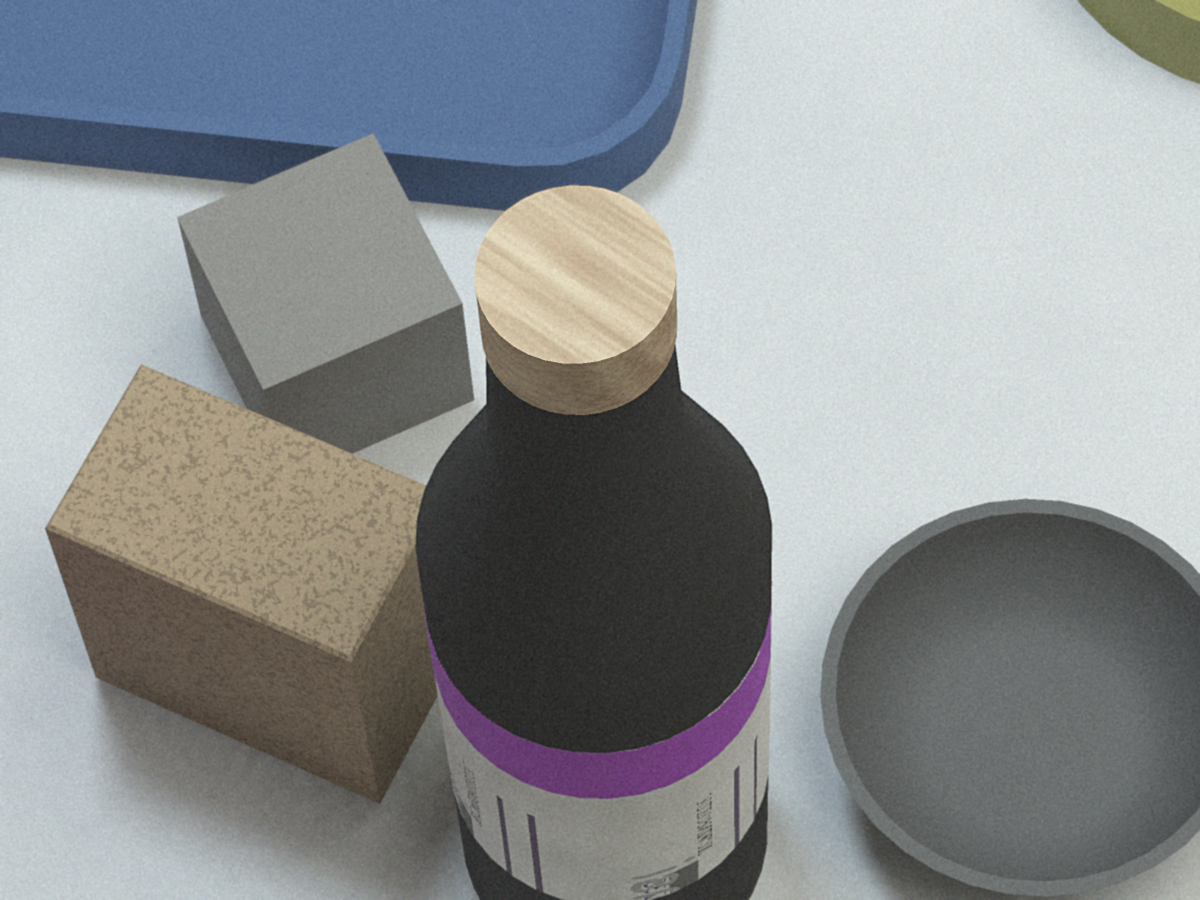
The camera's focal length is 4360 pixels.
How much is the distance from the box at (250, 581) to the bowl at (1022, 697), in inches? About 6.3 inches
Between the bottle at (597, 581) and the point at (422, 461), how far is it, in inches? About 7.8 inches
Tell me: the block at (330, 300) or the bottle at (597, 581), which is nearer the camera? The bottle
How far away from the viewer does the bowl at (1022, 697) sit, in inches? About 33.9 inches
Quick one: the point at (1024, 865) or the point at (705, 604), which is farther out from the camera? The point at (1024, 865)
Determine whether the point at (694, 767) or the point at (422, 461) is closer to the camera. The point at (694, 767)
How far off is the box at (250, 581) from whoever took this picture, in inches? About 31.5 inches
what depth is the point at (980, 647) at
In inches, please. About 34.1 inches
